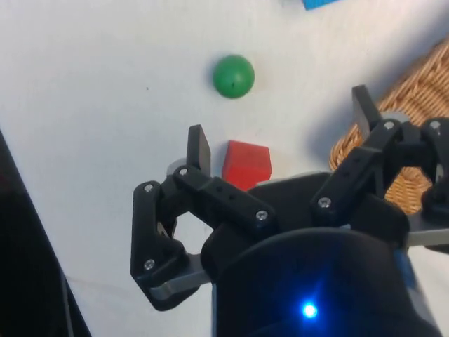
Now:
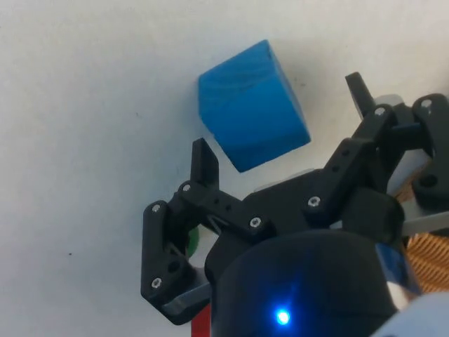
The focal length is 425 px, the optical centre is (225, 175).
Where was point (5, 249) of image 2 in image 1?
[100, 73]
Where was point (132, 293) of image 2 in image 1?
[183, 138]
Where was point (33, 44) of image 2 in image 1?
out of view
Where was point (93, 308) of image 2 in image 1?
[148, 148]
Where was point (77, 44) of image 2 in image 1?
out of view
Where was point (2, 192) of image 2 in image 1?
[116, 17]
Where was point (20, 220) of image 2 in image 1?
[120, 47]
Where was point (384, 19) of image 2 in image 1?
out of view
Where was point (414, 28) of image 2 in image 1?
out of view
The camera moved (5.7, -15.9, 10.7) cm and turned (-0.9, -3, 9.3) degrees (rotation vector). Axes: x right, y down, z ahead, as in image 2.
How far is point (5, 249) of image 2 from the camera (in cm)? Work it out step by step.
Match in image 1: (100, 73)
Lens distortion: small
With the camera's turn undone = (100, 73) rotated by (0.9, 3, -9.3) degrees = (108, 87)
Shift in y = 87 - 249 = -162 px
Pixels from centre = 87 - 175 = -88 px
Depth = (focal length * move down - pixels from centre * move ahead) / shift = (425 * (-15.9) - (-88) * 10.7) / (-162) = (-6757.5 - (-941.6)) / (-162) = -5815.9 / (-162) = 35.9 cm
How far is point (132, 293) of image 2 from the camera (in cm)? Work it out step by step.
Match in image 1: (183, 138)
Lens distortion: small
With the camera's turn undone = (183, 138) rotated by (0.9, 3, -9.3) degrees = (199, 137)
Shift in y = 137 - 293 = -156 px
Pixels from centre = 137 - 175 = -38 px
Depth = (focal length * move down - pixels from centre * move ahead) / shift = (425 * (-15.9) - (-38) * 10.7) / (-156) = (-6757.5 - (-406.6)) / (-156) = -6350.9 / (-156) = 40.7 cm
